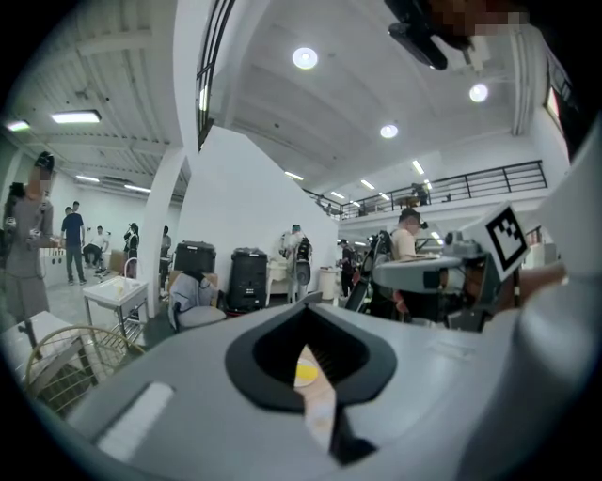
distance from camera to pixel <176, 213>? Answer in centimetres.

Depth: 395.9 cm.

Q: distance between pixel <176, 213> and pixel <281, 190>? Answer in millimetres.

~3932 mm

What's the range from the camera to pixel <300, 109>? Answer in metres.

4.380 m, roughly.

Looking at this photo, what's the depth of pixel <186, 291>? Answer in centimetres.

Looks like 115.1 cm.

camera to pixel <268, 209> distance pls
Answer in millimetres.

I'd say 3227 mm.

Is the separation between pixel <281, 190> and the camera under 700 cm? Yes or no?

yes

